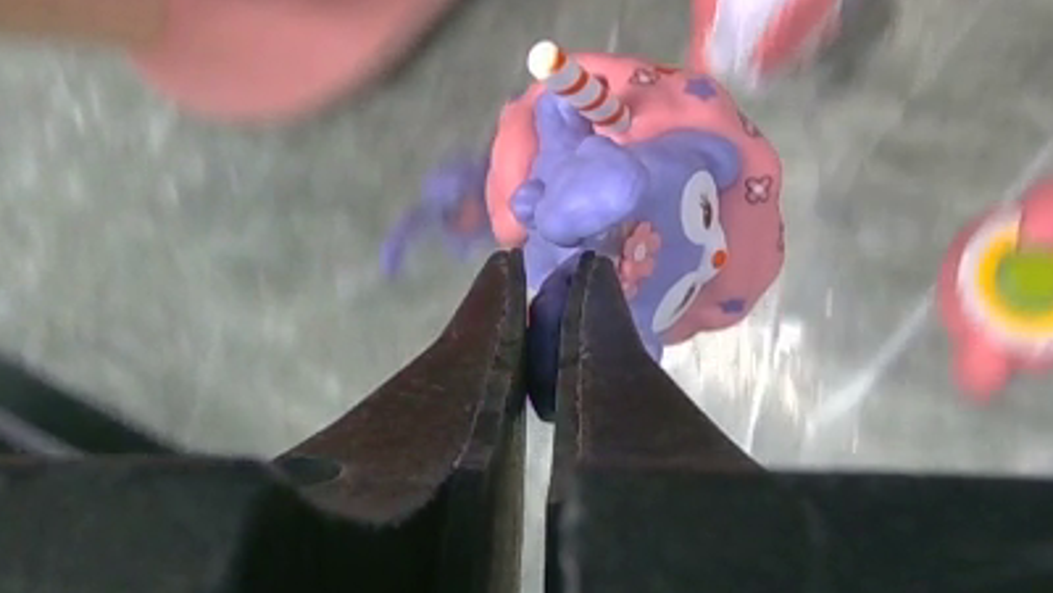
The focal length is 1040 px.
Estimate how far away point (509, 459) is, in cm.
8.3
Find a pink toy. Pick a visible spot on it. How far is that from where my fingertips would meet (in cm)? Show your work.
Where the fingertips would meet: pixel (551, 281), depth ≈ 14.9 cm
Pink toy: pixel (1022, 278), depth ≈ 24.8 cm
Forward = object depth - fingertip depth = 24.8 - 14.9 = 9.9 cm
Right of the fingertips ≈ 11.0 cm
Down from the fingertips ≈ 1.2 cm
Distance = sqrt(forward^2 + right^2 + down^2) = sqrt(9.9^2 + 11.0^2 + 1.2^2) = 14.8 cm
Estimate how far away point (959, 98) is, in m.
0.308
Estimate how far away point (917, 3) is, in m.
0.313
